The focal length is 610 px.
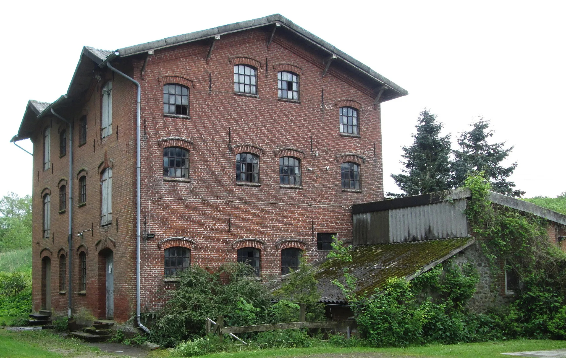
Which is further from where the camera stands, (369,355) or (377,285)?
(377,285)

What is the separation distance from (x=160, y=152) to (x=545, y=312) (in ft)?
40.4

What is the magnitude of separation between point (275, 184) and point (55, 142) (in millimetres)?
10916

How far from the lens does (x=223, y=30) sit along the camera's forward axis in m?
20.1

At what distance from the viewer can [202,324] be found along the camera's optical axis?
17.5 meters

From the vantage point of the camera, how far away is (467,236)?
17.0 meters

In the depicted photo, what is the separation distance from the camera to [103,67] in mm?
20703

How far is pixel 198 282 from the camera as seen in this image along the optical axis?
18562mm

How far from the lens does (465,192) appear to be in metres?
17.2

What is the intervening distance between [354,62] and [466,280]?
31.4 ft

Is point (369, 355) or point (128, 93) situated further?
point (128, 93)

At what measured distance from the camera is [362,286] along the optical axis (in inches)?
659

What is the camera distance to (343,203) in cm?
2231

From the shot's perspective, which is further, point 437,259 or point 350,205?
point 350,205

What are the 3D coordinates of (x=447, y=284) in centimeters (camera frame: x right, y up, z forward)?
(441, -283, 1620)

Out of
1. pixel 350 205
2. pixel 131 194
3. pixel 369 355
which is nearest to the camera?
pixel 369 355

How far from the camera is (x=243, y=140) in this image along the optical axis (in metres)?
20.7

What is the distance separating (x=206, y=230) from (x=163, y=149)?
293cm

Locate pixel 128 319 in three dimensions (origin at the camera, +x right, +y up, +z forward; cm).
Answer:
(-474, -430, 1853)

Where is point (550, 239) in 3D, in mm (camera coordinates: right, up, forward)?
(7951, -1804, 18000)

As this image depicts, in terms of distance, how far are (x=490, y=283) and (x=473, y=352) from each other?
14.1ft

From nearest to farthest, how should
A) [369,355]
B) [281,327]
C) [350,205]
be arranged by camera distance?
[369,355]
[281,327]
[350,205]

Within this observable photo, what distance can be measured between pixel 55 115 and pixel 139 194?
7.35 metres
